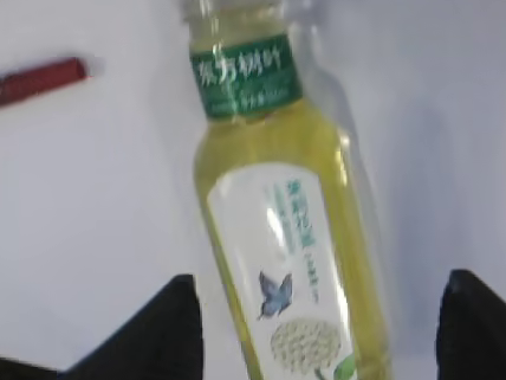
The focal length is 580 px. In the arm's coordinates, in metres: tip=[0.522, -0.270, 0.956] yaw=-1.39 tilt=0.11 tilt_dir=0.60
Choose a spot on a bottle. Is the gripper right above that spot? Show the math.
Bottle: pixel (284, 212)
Spot straight below the gripper: (324, 141)
Offset right in the picture ≈ -0.015 m
Offset up in the picture ≈ -0.023 m
Picture right, in the arm's axes = (cos(yaw), sin(yaw)) = (cos(-1.39), sin(-1.39)) = (0.180, -0.984)
Picture up, in the arm's axes = (-sin(yaw), cos(yaw)) = (0.984, 0.180)
Move = offset right · picture right + offset up · picture up = -0.015 · (0.180, -0.984) + (-0.023) · (0.984, 0.180) = (-0.025, 0.011) m
Goal = tip + move = (0.522, -0.270) + (-0.025, 0.011) = (0.497, -0.259) m
Distance to move = √((-0.025)² + 0.011²) = 0.027 m
Lined up (within 0.02 m)? 0.027 ≥ 0.02, so no
